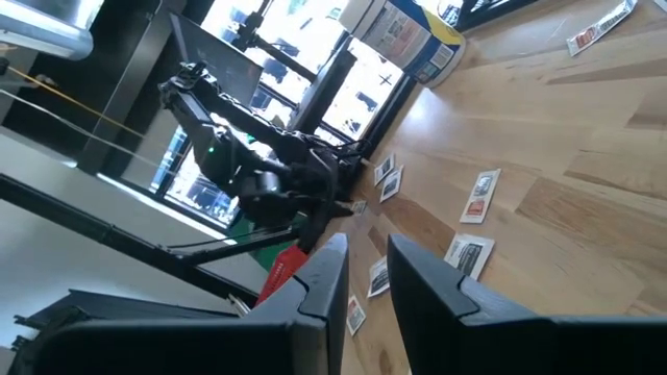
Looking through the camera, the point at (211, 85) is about 0.664 m away.
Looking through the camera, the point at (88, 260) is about 2.267 m away.
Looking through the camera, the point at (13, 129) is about 2.384 m away.
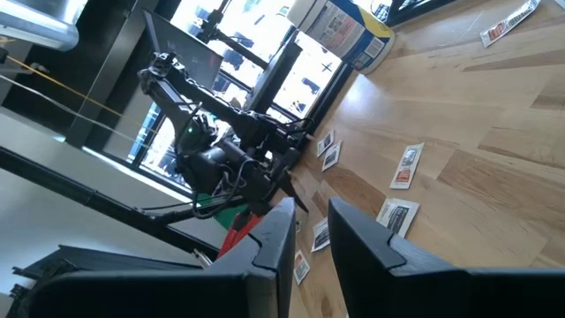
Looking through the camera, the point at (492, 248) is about 0.212 m away.
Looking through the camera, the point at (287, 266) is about 0.079 m away.
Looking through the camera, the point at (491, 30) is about 0.337 m away.
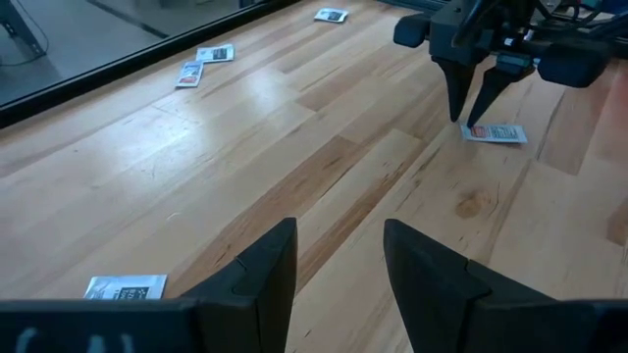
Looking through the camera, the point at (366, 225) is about 0.272 m away.
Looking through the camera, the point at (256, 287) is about 0.060 m away.
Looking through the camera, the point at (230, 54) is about 0.491 m away.
